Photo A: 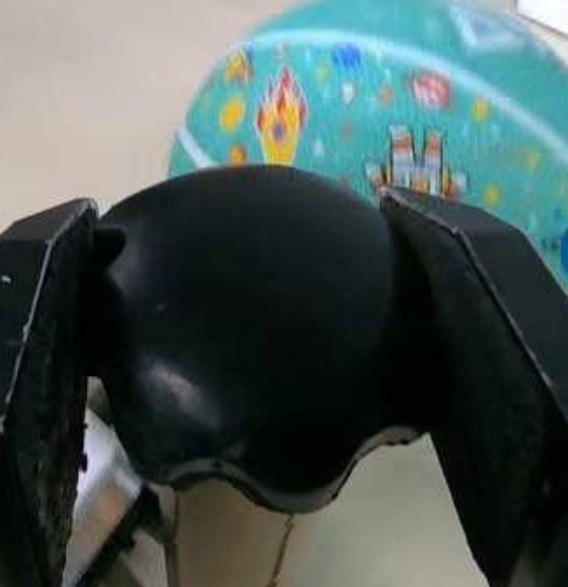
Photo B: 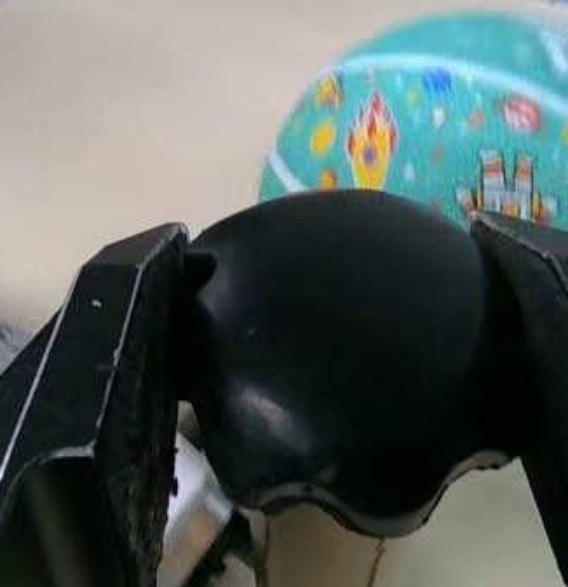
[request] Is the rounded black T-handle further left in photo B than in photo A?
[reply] no
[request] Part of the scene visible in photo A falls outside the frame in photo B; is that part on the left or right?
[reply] right
